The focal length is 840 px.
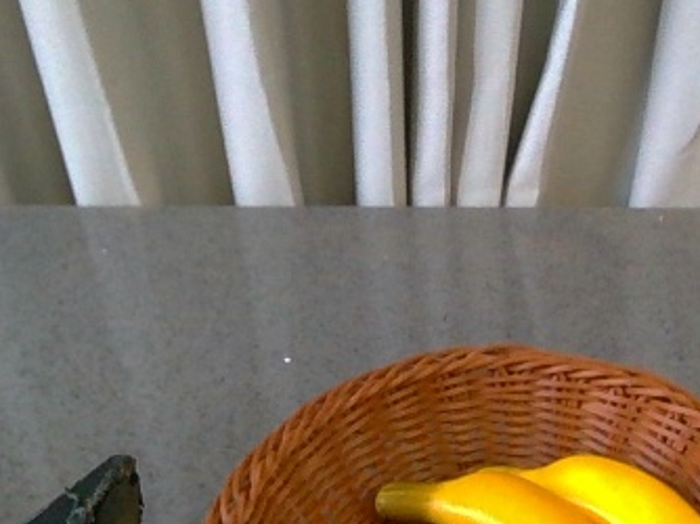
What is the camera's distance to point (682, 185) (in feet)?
2.010

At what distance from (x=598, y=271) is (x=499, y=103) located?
0.139 metres

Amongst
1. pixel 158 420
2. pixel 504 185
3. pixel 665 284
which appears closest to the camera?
pixel 158 420

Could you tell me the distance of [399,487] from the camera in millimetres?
363

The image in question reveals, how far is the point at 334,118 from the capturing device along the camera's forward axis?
665mm

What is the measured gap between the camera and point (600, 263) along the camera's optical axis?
575 mm

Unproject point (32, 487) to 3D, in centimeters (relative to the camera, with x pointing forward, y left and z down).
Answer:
(42.8, 15.9, 11.4)

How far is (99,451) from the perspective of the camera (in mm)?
447

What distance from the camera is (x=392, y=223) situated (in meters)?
0.644

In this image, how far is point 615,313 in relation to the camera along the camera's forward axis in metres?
0.524

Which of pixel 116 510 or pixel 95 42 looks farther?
pixel 95 42

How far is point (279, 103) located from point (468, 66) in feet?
0.481

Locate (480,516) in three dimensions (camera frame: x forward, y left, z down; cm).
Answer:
(32.7, -5.3, 10.2)

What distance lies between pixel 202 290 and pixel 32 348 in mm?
112

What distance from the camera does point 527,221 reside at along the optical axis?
0.635 metres

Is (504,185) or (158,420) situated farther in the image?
(504,185)

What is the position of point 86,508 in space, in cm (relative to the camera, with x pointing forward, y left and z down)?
(8.7, 2.7, 2.5)

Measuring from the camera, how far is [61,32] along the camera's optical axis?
617 millimetres

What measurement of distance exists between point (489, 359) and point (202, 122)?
39.2 centimetres

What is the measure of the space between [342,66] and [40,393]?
1.043 feet

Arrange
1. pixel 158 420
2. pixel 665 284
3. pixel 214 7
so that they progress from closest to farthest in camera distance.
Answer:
pixel 158 420, pixel 665 284, pixel 214 7

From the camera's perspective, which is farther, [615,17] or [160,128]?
[160,128]

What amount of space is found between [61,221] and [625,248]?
433 mm
